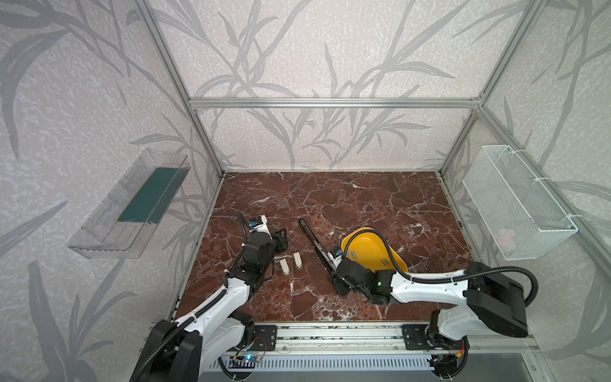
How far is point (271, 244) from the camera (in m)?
0.756
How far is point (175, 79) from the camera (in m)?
0.865
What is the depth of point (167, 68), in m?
0.833
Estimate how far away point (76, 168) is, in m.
0.544
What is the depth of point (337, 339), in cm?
76.9
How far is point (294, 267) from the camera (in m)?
0.906
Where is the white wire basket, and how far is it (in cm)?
(519, 226), 78.2 cm
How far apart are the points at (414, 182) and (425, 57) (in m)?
0.567
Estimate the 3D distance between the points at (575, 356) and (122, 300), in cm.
127.3
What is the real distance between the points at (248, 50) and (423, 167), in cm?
100.8
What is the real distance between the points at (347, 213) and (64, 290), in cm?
89.5
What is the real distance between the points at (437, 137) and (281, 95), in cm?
75.1
